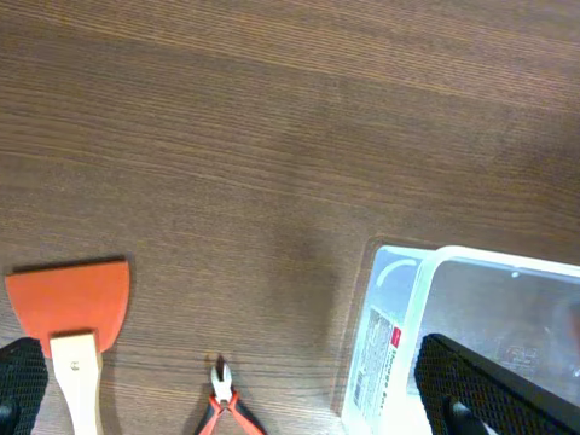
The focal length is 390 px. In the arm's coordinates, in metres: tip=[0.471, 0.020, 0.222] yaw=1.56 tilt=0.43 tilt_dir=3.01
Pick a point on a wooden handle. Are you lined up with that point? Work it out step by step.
Wooden handle: at (76, 357)
Going straight down, the gripper lands at: (218, 250)
Gap right in the picture ≈ -0.112 m
Gap up in the picture ≈ -0.083 m
Picture right, in the arm's axes = (cos(yaw), sin(yaw)) = (cos(1.56), sin(1.56)) = (0.011, 1.000)
Picture up, in the arm's axes = (-sin(yaw), cos(yaw)) = (-1.000, 0.011)
Move = gap right × picture right + gap up × picture up = -0.112 × (0.011, 1.000) + (-0.083) × (-1.000, 0.011) = (0.082, -0.113) m
Goal = tip + move = (0.471, 0.020) + (0.082, -0.113) = (0.553, -0.093) m
Length of the move = √(0.082² + (-0.113)²) = 0.140 m
Lined up (within 0.02 m)? 0.140 ≥ 0.02, so no
